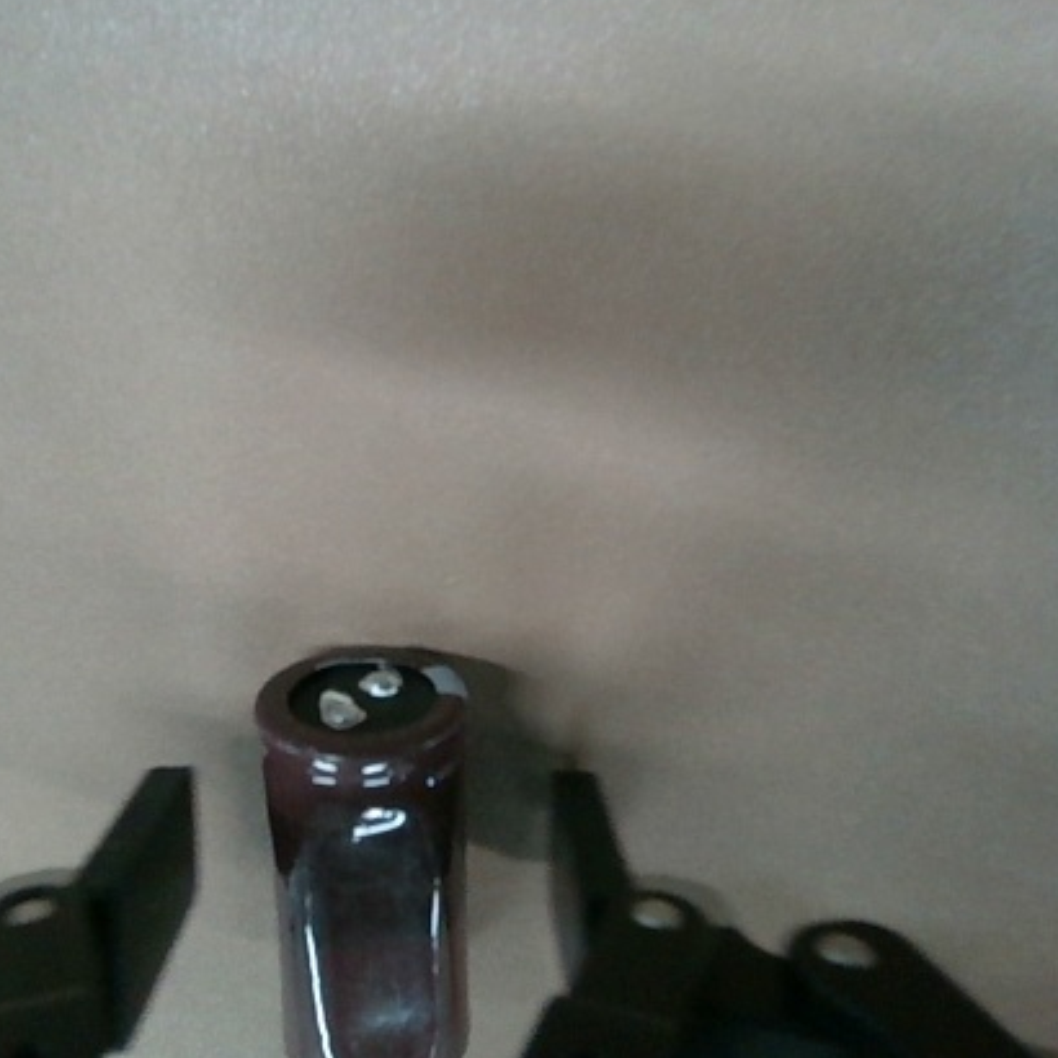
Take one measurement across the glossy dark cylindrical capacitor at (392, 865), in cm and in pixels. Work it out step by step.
Real span ≈ 2.6 cm
Edge pixels: (277, 865), (463, 865)
Span in pixels = 463 − 277 = 186 px
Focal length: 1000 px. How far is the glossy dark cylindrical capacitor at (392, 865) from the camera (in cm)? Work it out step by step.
Depth = focal length × real span ÷ span in pixels = 1000 × 2.6 ÷ 186 = 14.0 cm
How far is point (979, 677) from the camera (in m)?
0.14
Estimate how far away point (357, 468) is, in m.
0.15
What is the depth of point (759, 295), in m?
0.13
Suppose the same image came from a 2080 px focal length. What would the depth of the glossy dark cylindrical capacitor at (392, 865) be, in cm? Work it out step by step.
Depth = focal length × real span ÷ span in pixels = 2080 × 2.6 ÷ 186 = 29.1 cm
